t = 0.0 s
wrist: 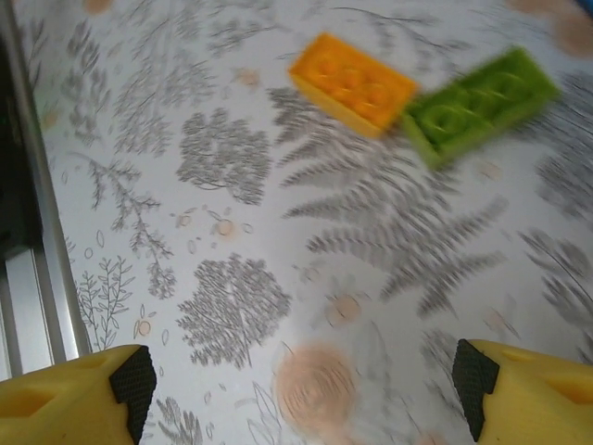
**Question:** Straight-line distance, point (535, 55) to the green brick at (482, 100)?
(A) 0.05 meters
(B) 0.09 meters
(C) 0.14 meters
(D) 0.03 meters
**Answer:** (A) 0.05 meters

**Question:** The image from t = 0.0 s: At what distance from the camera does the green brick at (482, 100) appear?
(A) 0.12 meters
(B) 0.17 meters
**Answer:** (B) 0.17 meters

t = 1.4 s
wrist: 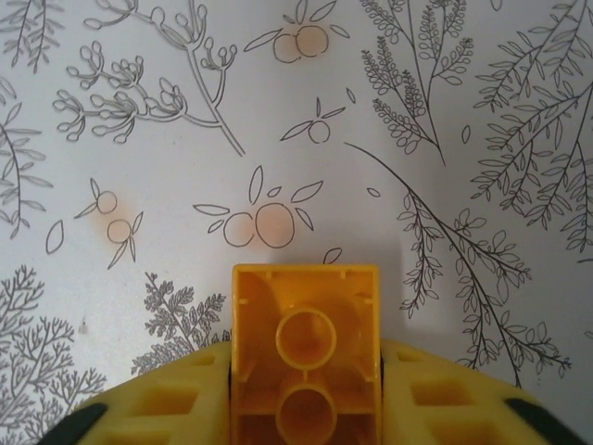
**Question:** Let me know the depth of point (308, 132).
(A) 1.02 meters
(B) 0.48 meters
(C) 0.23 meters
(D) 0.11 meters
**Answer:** (D) 0.11 meters

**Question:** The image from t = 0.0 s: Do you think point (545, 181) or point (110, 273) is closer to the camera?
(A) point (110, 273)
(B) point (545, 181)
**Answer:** (B) point (545, 181)

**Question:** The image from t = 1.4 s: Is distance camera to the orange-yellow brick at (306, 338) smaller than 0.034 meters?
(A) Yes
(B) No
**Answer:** (B) No

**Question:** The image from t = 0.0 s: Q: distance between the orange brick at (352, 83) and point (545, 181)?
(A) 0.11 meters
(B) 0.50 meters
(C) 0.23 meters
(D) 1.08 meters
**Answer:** (A) 0.11 meters

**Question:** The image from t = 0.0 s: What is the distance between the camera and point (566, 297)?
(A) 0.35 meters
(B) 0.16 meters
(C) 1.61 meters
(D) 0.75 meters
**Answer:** (B) 0.16 meters

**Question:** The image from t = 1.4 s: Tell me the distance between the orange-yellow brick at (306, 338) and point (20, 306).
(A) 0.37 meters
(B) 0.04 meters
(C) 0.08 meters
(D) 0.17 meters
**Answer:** (C) 0.08 meters

